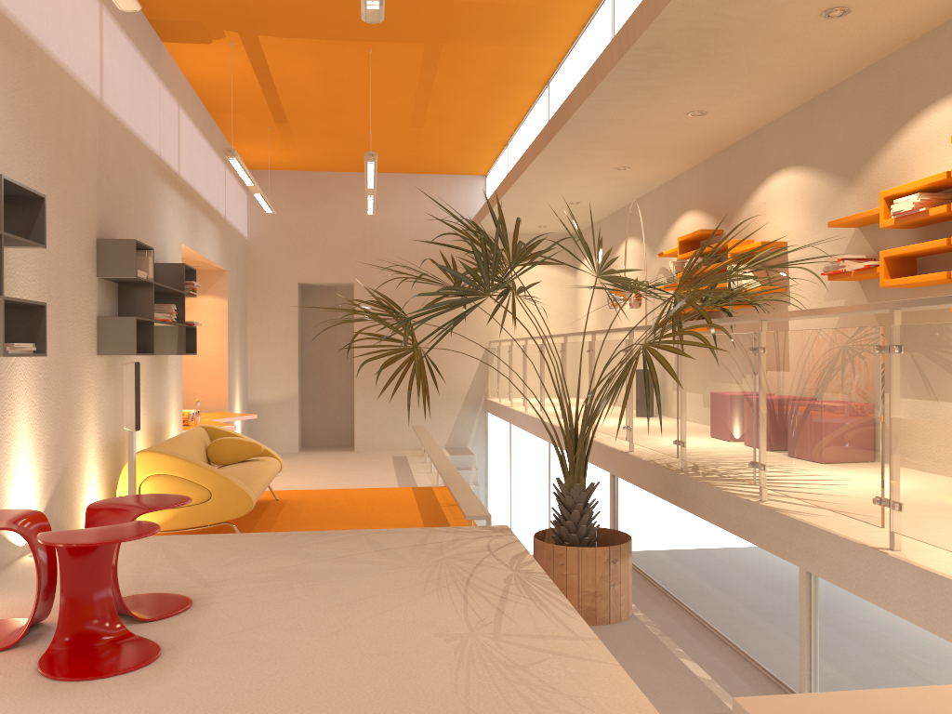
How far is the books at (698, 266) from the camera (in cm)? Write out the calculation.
Edges: (685, 265), (714, 266)
Physical size ≈ 27.3 cm
Apparent size = sqrt((714 - 685)^2 + (266 - 265)^2) = 29 px
Focal length ≈ 820 px
Depth = focal length * physical size / apparent size = 820 * 27.3 / 29 = 771.9 cm
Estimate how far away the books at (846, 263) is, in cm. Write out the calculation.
Edges: (826, 265), (866, 265)
Physical size ≈ 25.9 cm
Apparent size = 866 - 826 = 40 px
Depth = focal length * physical size / apparent size = 820 * 25.9 / 40 = 531.0 cm
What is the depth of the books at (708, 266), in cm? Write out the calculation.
Edges: (686, 264), (719, 264)
Physical size ≈ 31.5 cm
Apparent size = 719 - 686 = 33 px
Depth = focal length * physical size / apparent size = 820 * 31.5 / 33 = 782.7 cm
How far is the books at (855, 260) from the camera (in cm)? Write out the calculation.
Edges: (835, 261), (879, 261)
Physical size ≈ 28.9 cm
Apparent size = 879 - 835 = 44 px
Depth = focal length * physical size / apparent size = 820 * 28.9 / 44 = 538.6 cm
